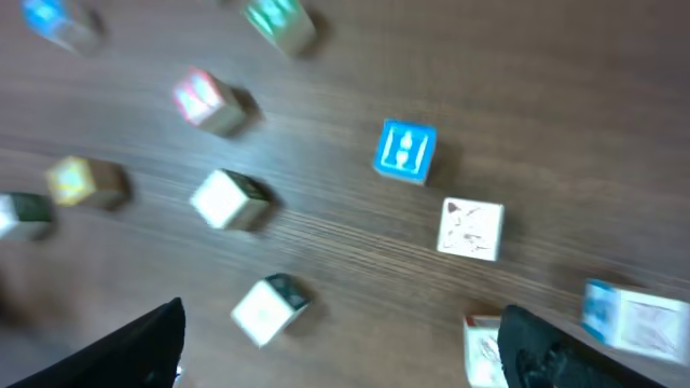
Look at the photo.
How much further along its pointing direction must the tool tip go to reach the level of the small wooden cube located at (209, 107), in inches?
6.6in
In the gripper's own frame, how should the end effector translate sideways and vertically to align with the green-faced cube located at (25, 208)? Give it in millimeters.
left by 267mm / down by 62mm
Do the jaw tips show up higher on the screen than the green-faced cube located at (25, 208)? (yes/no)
no
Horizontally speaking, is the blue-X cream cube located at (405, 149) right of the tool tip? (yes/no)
yes
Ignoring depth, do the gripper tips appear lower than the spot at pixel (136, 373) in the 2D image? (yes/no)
no
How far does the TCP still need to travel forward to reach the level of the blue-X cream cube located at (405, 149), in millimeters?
121mm
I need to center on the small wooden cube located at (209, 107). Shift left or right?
left
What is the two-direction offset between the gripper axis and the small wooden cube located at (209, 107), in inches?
left by 3.6in / up by 1.0in
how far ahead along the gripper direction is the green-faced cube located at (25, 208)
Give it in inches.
7.3in
